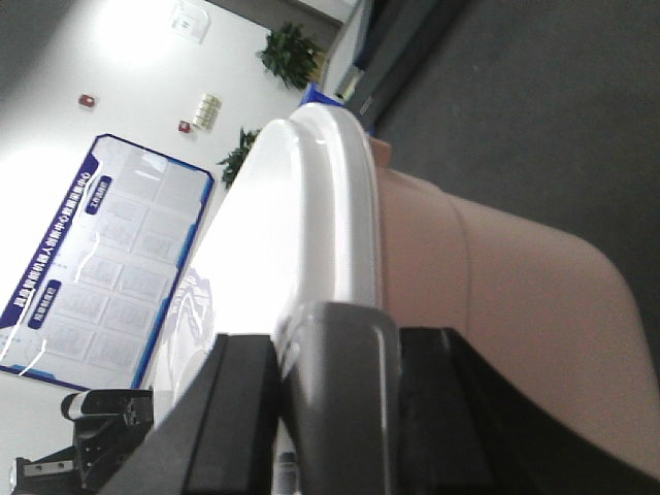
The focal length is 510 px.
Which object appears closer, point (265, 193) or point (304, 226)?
point (304, 226)

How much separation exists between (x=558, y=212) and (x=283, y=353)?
0.38 meters

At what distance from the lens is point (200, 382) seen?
0.306ft

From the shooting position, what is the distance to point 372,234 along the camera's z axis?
12.9 centimetres

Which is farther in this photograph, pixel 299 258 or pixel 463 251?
pixel 463 251

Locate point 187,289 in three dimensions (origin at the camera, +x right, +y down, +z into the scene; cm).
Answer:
(-7.4, 3.1, 26.8)

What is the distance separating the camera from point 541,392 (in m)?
0.16

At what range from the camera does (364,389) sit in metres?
0.10

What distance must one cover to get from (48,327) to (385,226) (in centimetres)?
318.2

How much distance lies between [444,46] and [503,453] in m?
0.83

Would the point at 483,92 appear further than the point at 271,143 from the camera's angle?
Yes

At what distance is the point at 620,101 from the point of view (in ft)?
1.31

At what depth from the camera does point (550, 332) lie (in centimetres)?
16.5

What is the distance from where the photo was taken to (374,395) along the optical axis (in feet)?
0.31

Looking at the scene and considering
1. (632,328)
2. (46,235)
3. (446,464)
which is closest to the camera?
(446,464)

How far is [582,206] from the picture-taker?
15.75 inches

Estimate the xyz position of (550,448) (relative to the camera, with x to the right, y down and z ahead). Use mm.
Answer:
(31, 31, 73)

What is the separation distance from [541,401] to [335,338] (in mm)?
92

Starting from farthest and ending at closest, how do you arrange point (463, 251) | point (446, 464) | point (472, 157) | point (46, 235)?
point (46, 235) > point (472, 157) > point (463, 251) > point (446, 464)

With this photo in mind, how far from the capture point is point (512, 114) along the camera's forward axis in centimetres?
55.6

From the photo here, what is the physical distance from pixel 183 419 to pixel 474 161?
0.57 m

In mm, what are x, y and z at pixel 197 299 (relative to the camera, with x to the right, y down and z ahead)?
(-62, 32, 240)

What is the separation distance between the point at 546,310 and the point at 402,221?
61 mm
